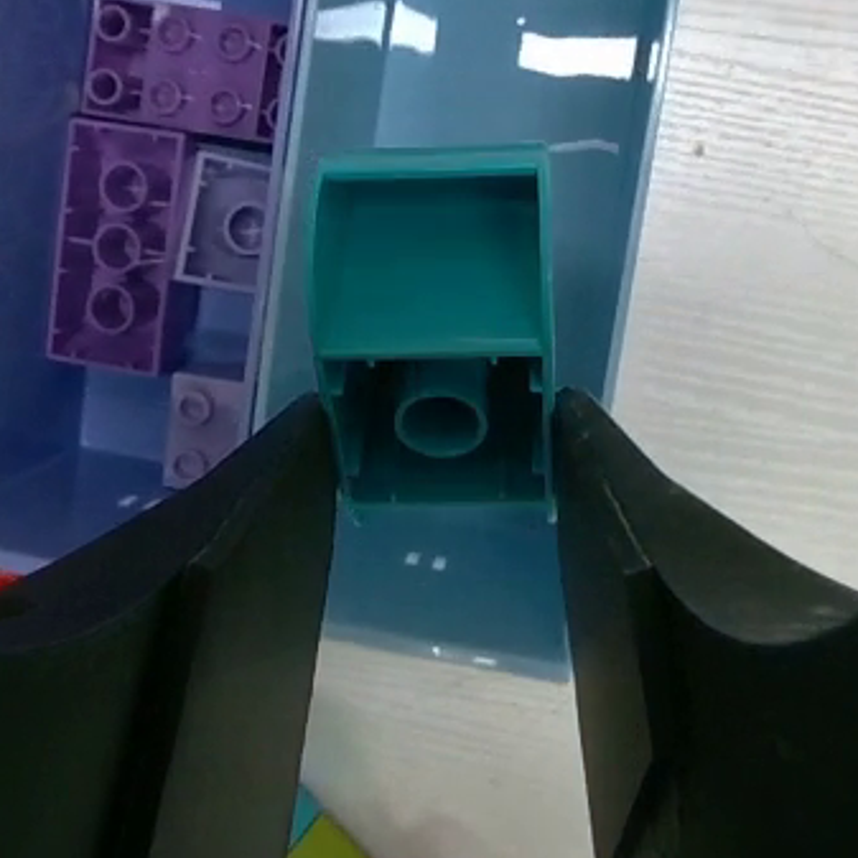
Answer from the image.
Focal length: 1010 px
<question>What is the current distance between the fingertips and the purple-blue tray at x=19, y=47?</question>
<answer>I estimate 0.149 m.</answer>
<question>How far away does the darker teal brick at x=431, y=314 sit from the point where this was shot?</question>
<answer>That's 0.135 m.</answer>
